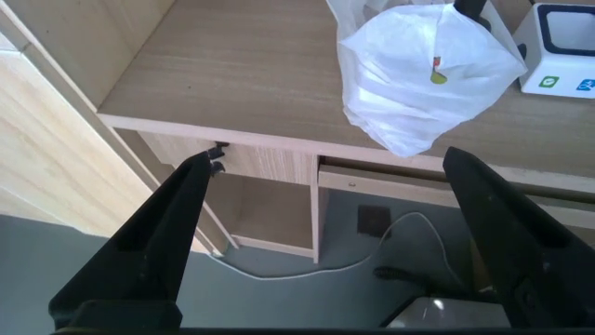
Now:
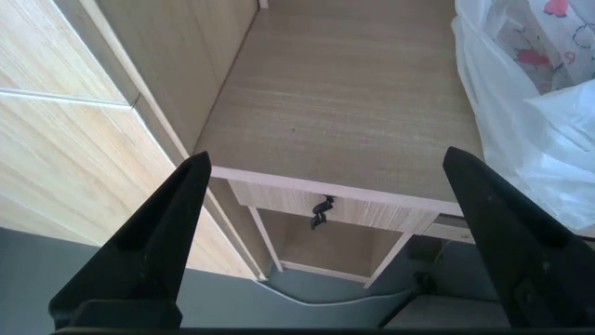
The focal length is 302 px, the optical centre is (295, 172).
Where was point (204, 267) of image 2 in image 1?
hidden
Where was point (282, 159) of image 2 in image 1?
[173, 109]
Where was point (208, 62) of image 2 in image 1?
[116, 30]
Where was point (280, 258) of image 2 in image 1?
[230, 231]
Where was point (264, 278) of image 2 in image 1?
[219, 254]
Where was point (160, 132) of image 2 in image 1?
[58, 81]
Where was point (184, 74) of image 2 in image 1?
[83, 35]
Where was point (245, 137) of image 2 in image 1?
[147, 93]
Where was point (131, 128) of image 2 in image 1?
[30, 75]
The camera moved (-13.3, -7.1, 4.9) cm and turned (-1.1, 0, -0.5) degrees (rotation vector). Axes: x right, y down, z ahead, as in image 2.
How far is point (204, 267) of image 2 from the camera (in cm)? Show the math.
Match in image 1: hidden, so can't triangulate
Depth by eye ≈ 74.3 cm
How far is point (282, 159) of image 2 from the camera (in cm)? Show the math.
Match in image 1: (173, 109)
Lens distortion: small
Corrected for the turn = (173, 109) rotated by (1.1, 0, 0.5) degrees = (173, 102)
Parallax in x = 173 - 282 = -109 px
Pixels from centre = 173 - 295 = -122 px
Depth = (focal length * move right - pixels from centre * move ahead) / parallax = (302 * (-13.3) - (-122) * 4.9) / (-109) = (-4016.6 - (-597.8)) / (-109) = -3418.8 / (-109) = 31.4 cm
